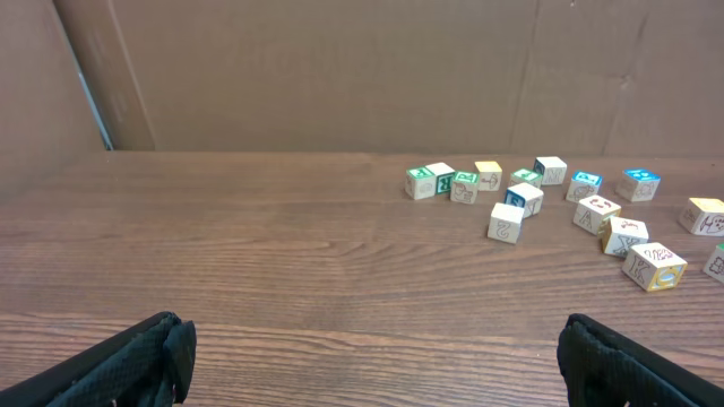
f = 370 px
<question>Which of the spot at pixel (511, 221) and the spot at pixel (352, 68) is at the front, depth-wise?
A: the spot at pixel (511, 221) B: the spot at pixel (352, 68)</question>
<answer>A</answer>
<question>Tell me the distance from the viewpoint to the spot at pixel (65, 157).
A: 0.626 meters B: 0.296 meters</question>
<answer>A</answer>
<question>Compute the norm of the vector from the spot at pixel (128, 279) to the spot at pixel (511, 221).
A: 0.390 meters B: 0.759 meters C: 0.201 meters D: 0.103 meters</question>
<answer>A</answer>
